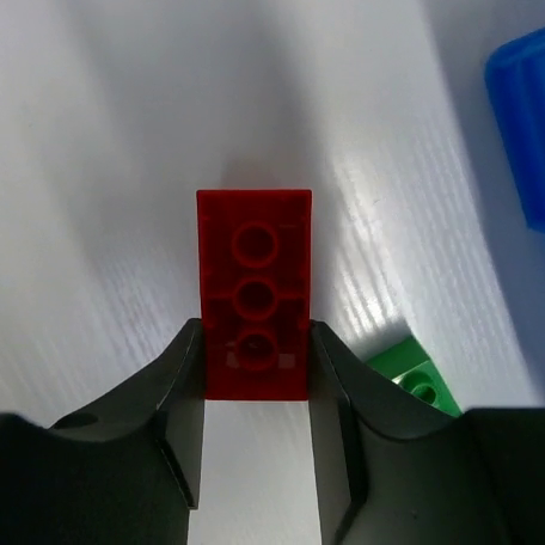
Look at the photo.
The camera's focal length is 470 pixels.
When swapping the red lego at pixel (253,231) and the green lego at pixel (405,362), which object travels toward the right of the frame: the green lego at pixel (405,362) or the red lego at pixel (253,231)?
the red lego
Sweeping across the picture rightward, which of the green lego at pixel (405,362) or the red lego at pixel (253,231) gets touched first?
the red lego
